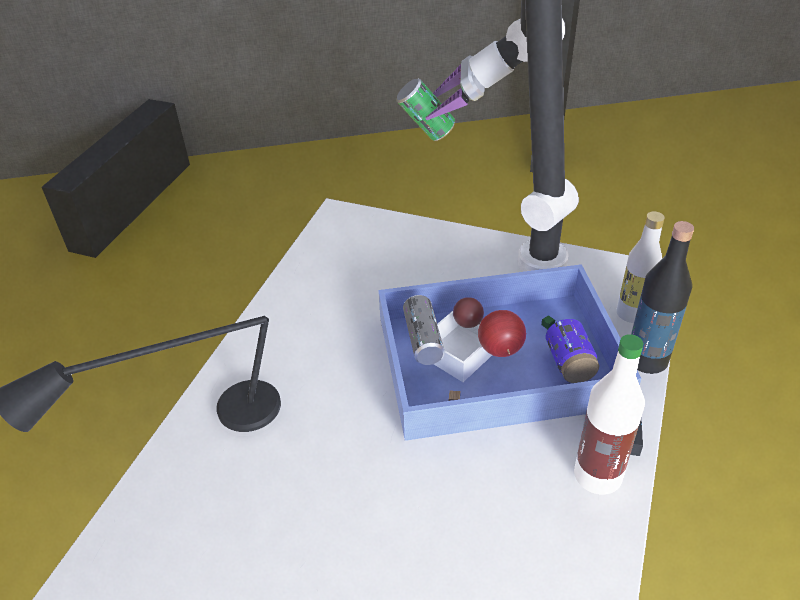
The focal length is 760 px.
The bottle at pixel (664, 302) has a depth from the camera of 1.2 m.
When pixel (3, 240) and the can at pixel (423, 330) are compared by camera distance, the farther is pixel (3, 240).
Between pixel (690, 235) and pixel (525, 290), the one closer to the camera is pixel (690, 235).
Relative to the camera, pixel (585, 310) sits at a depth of 1.5 m.
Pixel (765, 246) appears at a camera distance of 3.1 m.
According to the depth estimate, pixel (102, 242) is 3.2 m from the camera.
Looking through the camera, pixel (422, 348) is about 1.3 m away.
